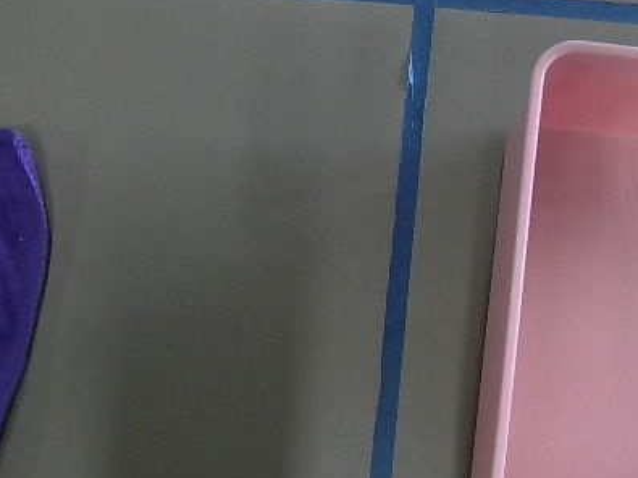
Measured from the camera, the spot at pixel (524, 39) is 34.8cm away.
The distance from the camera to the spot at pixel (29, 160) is 35.6cm.
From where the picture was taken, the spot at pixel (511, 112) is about 34.8cm away.
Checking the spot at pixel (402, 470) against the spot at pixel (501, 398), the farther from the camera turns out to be the spot at pixel (402, 470).
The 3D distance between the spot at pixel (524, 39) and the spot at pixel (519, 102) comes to 3.1cm.
